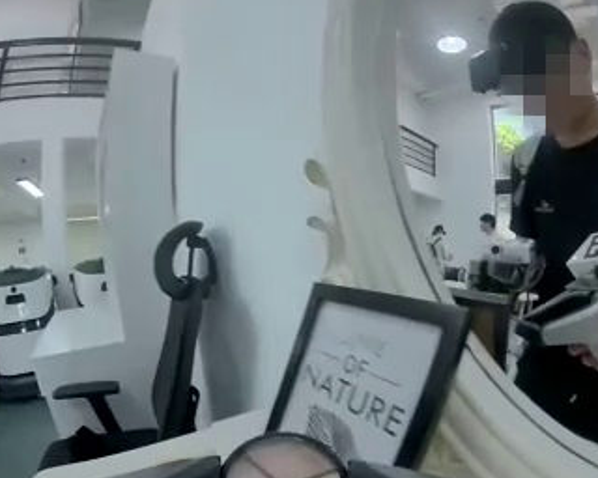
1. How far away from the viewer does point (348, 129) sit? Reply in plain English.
Measured from the camera, point (348, 129) is 0.277 m away.
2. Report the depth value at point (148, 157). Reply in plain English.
Judging by eye, point (148, 157) is 1.054 m from the camera.
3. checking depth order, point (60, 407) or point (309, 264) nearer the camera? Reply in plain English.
The nearer to the camera, of point (60, 407) and point (309, 264), is point (309, 264).
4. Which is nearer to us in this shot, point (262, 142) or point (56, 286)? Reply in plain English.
When point (262, 142) and point (56, 286) are compared by distance to the camera, the closer is point (262, 142).
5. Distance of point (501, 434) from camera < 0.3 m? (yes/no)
yes
